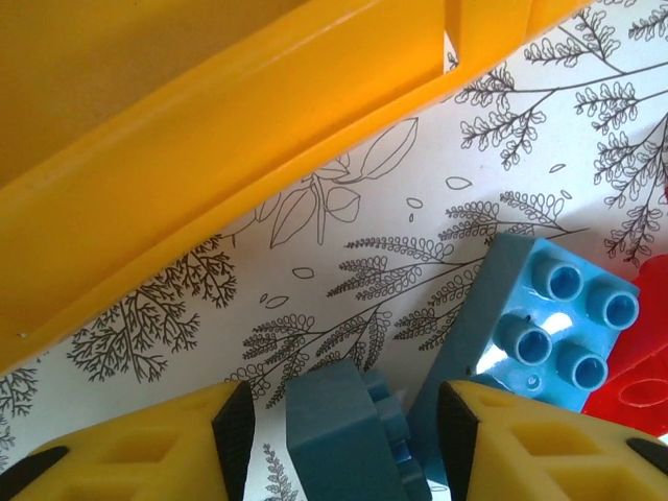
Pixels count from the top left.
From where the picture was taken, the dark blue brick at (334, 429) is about 7.8 centimetres away.
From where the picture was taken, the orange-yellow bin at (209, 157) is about 6.3 centimetres away.
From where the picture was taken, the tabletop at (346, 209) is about 10.6 centimetres away.
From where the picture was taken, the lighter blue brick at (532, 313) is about 9.6 centimetres away.
